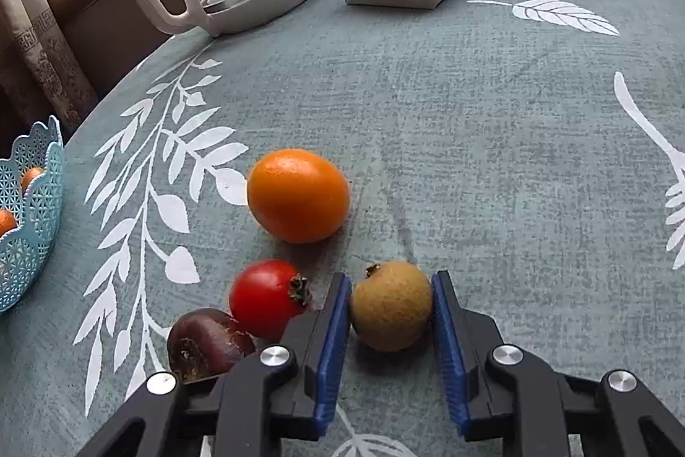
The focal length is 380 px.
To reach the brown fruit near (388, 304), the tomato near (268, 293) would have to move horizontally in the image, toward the right.
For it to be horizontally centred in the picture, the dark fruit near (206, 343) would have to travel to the right.
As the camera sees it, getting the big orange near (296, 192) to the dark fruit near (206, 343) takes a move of 1 inch to the left, 2 inches down and 1 inch back.
